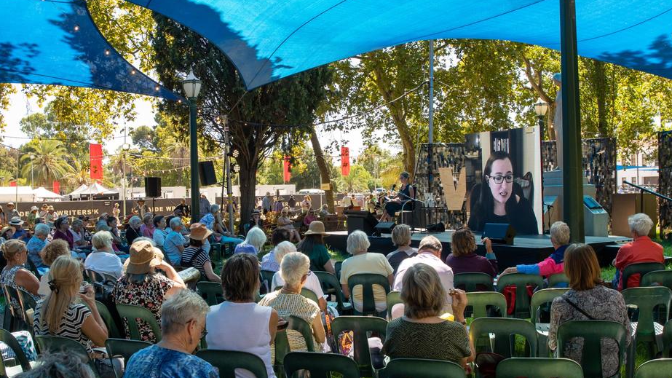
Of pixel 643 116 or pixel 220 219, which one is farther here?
pixel 643 116

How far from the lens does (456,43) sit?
2655 centimetres

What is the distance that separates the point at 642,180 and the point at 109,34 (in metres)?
40.3

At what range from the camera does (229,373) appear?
135 inches

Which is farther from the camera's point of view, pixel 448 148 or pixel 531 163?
pixel 448 148

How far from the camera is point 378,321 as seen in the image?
13.4 feet

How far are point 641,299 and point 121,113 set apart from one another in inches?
702

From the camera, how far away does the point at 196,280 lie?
21.8ft

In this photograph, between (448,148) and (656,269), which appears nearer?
(656,269)

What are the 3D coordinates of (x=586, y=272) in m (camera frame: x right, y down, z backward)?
(1.43, 0.47, -3.89)

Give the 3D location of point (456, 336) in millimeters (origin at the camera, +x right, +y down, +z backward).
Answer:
(585, 719, -3329)

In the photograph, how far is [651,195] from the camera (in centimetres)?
1455

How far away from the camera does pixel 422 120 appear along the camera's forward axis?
27828 millimetres

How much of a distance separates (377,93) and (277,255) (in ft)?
75.5

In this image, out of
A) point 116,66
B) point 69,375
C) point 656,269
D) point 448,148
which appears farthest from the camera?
point 448,148

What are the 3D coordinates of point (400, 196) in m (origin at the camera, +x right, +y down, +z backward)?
(1.65, 0.18, -17.19)

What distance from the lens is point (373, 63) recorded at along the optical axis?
26.6m

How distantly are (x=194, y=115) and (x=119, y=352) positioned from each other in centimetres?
822

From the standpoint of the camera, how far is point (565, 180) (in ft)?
18.8

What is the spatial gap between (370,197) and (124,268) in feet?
66.3

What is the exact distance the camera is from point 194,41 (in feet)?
64.3

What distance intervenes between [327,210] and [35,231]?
21.9m

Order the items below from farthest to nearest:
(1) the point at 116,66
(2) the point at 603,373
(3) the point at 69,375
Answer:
(1) the point at 116,66 > (2) the point at 603,373 > (3) the point at 69,375
